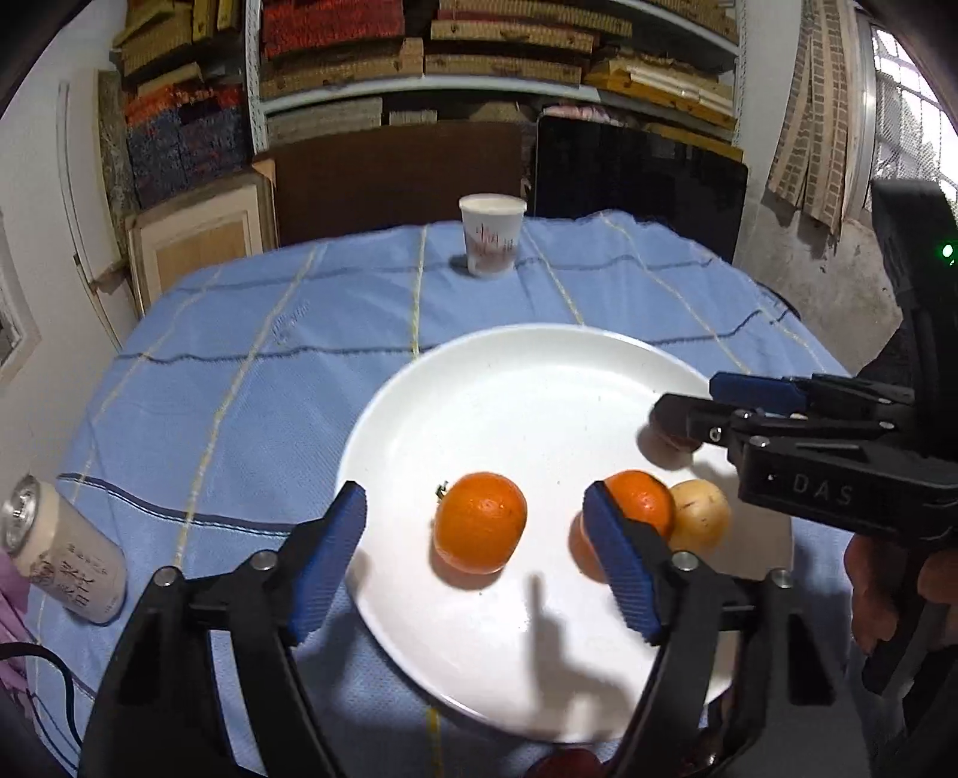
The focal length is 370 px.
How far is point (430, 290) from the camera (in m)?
0.377
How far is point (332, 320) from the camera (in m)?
0.334
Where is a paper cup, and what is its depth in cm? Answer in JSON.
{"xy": [490, 217], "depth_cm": 34.5}
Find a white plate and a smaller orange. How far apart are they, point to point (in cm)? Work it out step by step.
White plate: at (533, 652), depth: about 13.4 cm
Smaller orange: at (480, 517), depth: about 13.9 cm
Gap across the image: about 7.1 cm
Depth gap = 13.9 - 13.4 = 0.5 cm
Straight-line distance = sqrt(gap across the image^2 + depth gap^2) = sqrt(7.1^2 + 0.5^2) = 7.1 cm
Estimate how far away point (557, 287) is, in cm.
38.7
